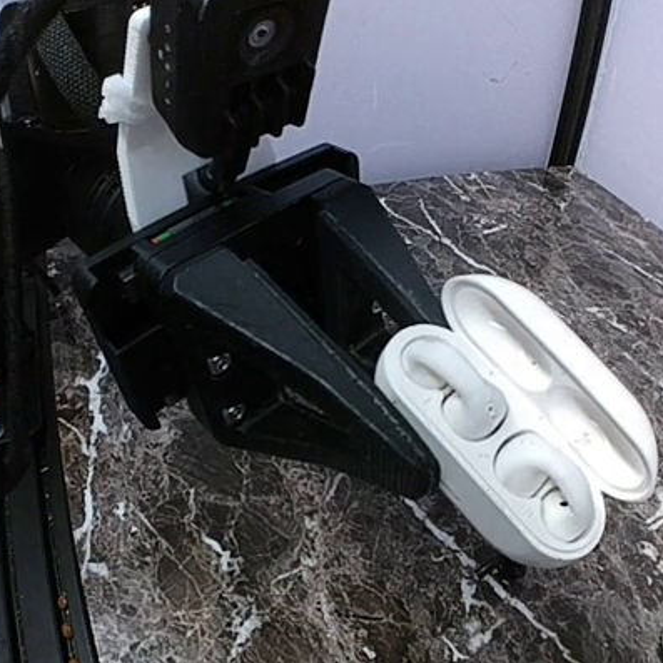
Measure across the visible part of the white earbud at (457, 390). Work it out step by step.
Real span ~ 2.6 cm
Opposite edges: (411, 344), (495, 428)
Span in pixels = sqrt((495 - 411)**2 + (428 - 344)**2) = 119 px
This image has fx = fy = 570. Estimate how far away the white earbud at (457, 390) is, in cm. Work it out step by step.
Depth = focal length * real span / span in pixels = 570 * 2.6 / 119 = 12.5 cm
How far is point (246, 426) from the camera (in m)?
0.169
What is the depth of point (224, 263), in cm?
14.1
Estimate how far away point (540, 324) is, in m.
0.113
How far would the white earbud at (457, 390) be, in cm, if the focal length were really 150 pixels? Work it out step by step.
Depth = focal length * real span / span in pixels = 150 * 2.6 / 119 = 3.3 cm
